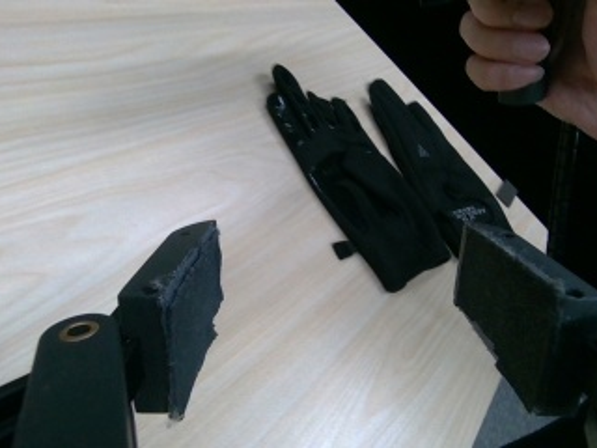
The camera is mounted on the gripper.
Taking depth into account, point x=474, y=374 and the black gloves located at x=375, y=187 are 161 millimetres apart.
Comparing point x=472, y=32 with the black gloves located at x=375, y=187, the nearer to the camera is point x=472, y=32.
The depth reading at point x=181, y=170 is 270 millimetres.
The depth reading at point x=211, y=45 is 353 millimetres.
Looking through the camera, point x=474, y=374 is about 296 millimetres away.
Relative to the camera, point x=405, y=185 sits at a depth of 355 millimetres.
